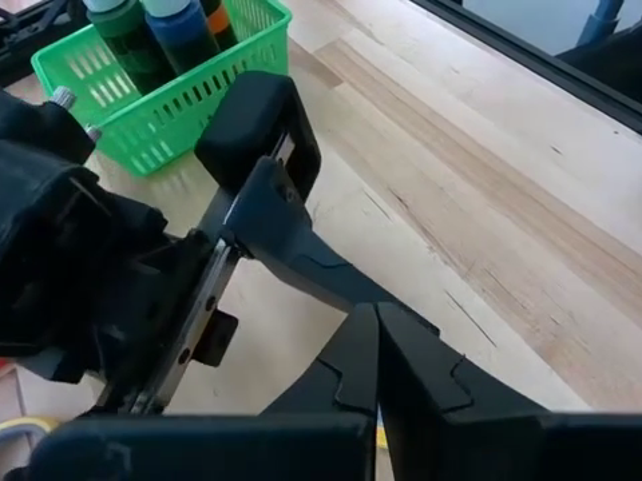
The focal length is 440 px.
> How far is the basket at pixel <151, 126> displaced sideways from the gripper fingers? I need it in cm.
left: 12.0 cm
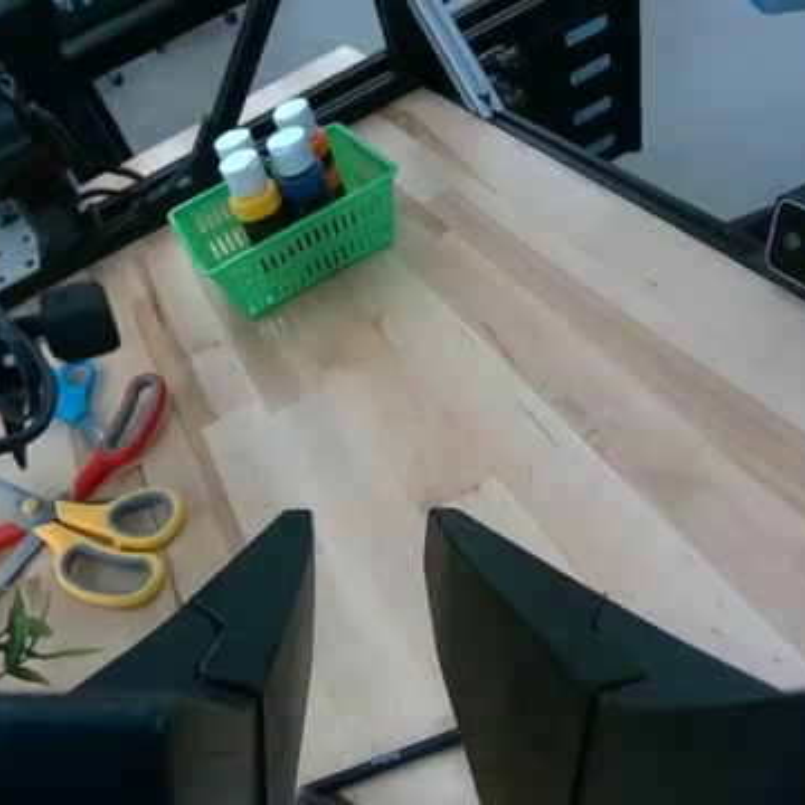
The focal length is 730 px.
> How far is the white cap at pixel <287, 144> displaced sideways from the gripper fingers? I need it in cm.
left: 2.4 cm
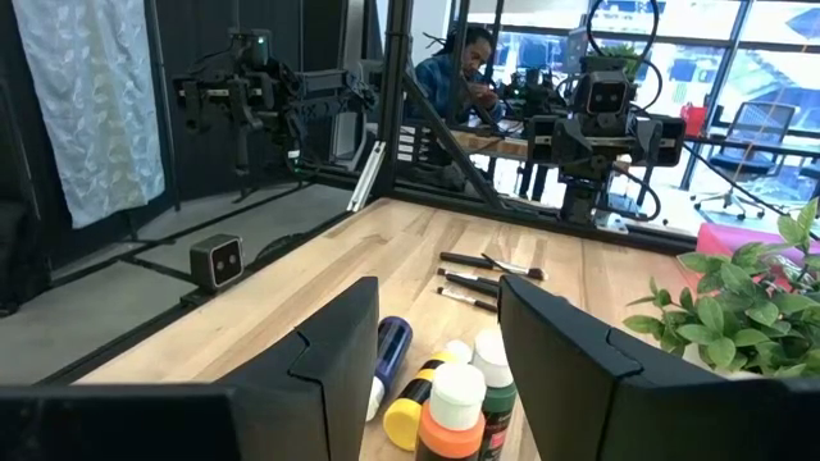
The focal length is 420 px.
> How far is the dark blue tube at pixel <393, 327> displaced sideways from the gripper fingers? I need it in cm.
left: 2.1 cm
